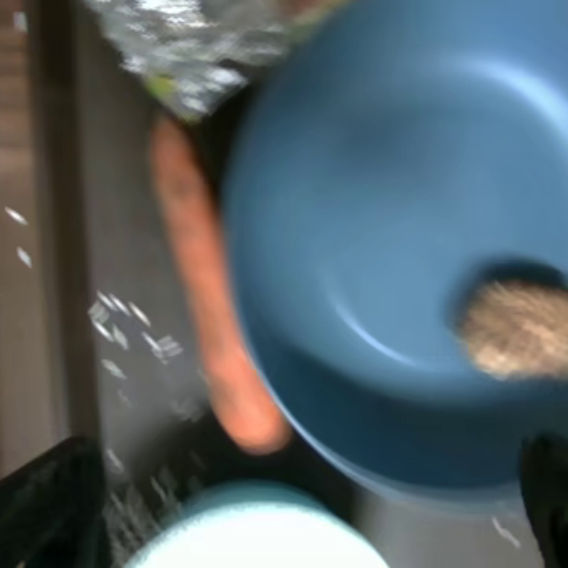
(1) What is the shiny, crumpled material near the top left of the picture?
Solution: It appears to be foil
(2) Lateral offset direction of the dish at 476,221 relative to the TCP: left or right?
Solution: right
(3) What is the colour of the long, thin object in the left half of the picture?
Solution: Orange
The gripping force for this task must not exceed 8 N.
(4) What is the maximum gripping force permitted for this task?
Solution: 8 N
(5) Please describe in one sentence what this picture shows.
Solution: A blurry close-up shows a large blue bowl holding a rough brown item, with a long orange object, crumpled silvery material and a pale rounded object around it, and dark gripper fingers at the lower edges.
